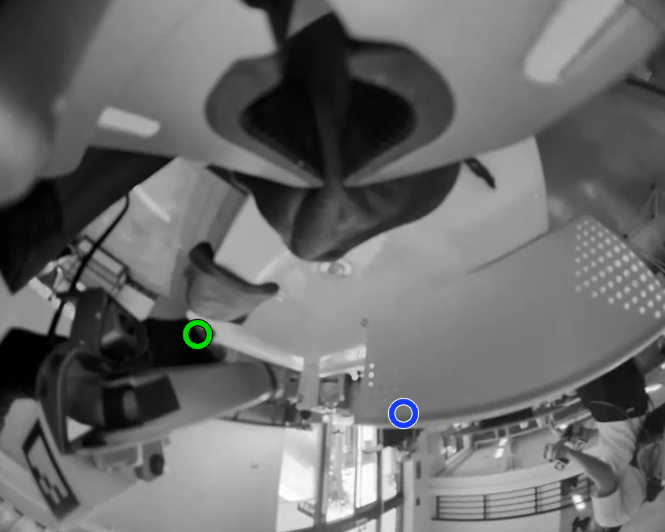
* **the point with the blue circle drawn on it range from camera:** 146 mm
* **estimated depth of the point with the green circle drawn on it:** 128 mm
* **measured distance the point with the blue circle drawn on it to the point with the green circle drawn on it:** 194 mm
